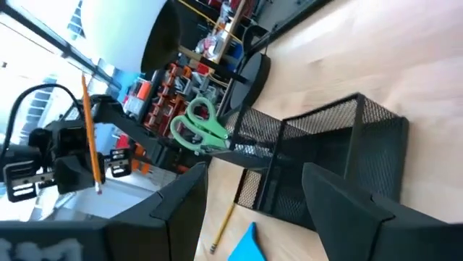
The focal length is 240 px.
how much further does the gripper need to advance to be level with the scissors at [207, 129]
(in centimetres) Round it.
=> 21 cm.
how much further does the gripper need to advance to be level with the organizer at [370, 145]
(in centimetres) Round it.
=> 6 cm.
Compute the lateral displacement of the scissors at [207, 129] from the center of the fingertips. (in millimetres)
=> 46 mm to the left, roughly.
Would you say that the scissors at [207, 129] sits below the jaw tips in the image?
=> No.
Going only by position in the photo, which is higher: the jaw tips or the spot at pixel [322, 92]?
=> The spot at pixel [322, 92] is higher in the photo.
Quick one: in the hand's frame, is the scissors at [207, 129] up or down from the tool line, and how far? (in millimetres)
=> Move the gripper 56 mm down.
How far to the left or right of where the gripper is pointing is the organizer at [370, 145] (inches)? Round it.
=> Just about 3 in to the right.
